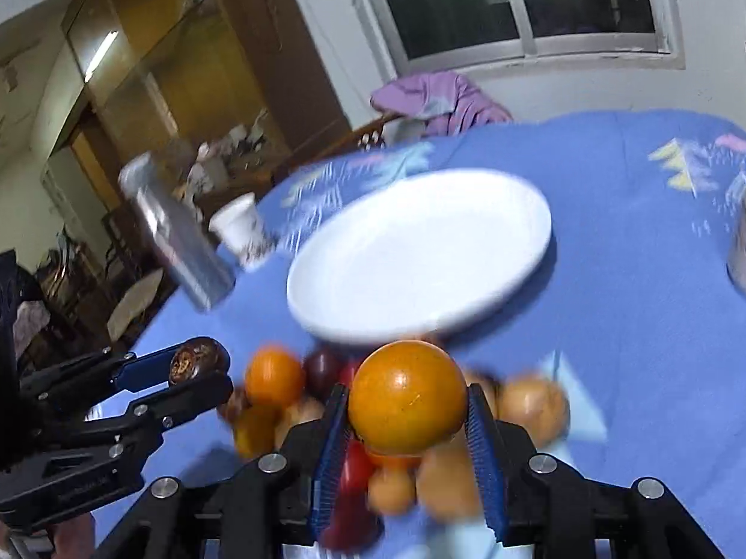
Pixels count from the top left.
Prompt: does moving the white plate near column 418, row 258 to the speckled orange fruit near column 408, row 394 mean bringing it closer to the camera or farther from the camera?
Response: closer

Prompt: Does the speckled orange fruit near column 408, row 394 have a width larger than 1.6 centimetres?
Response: yes

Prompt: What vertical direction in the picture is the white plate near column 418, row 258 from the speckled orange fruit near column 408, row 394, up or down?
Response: up

